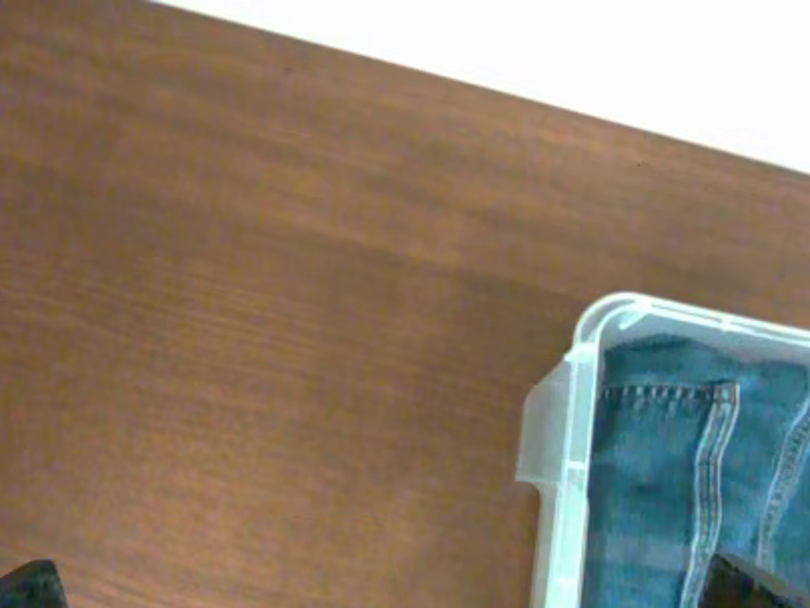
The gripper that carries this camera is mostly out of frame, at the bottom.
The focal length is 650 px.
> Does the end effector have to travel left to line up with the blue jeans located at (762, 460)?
no
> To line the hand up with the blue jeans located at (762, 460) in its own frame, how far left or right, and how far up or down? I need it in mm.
Move the gripper 188 millimetres right and 115 millimetres down.
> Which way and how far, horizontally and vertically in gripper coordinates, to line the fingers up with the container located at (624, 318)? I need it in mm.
The alignment correction needed for the container located at (624, 318) in the tool frame is 118 millimetres right and 50 millimetres down.
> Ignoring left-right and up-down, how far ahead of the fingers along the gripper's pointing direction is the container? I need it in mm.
231 millimetres from the fingertips.
